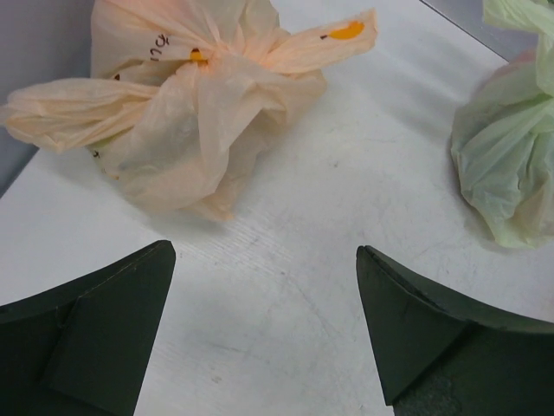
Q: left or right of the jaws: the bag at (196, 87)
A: left
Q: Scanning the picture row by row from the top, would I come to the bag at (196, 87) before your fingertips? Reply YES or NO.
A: YES
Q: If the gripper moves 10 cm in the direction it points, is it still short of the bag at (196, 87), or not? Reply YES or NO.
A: YES
